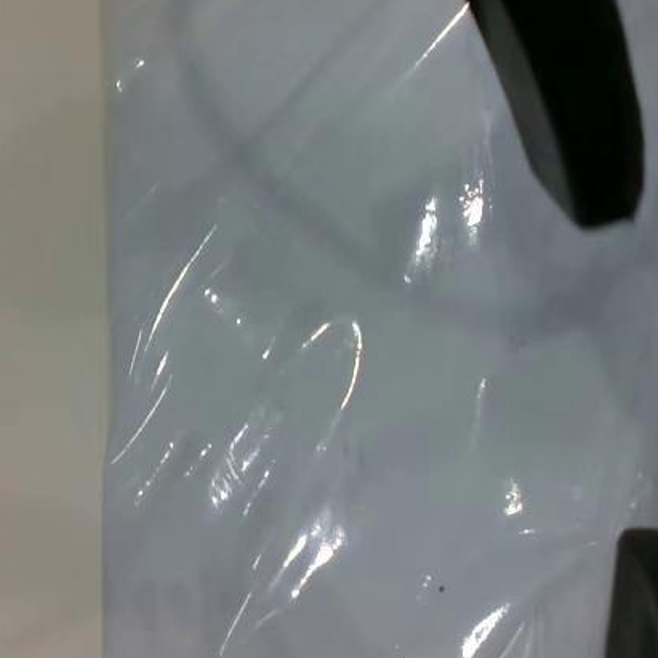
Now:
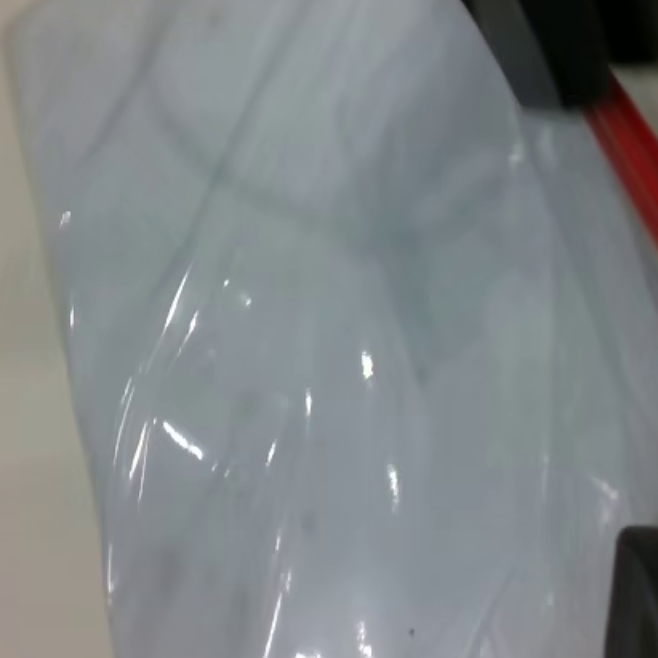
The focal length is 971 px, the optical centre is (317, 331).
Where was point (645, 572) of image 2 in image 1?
on the gripper
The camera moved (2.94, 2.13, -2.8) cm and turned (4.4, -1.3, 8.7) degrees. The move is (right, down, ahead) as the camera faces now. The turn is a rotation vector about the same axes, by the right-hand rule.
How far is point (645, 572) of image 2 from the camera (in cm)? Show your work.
Same point in image 1: it moves with the camera, so can't triangulate
Estimated depth: about 11.1 cm
